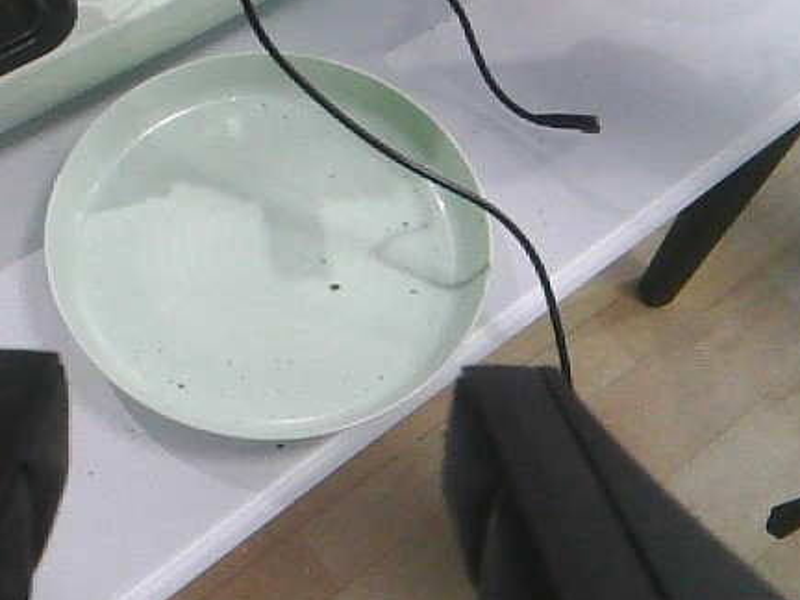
* **object width the green plate at (258, 275):** 178 mm
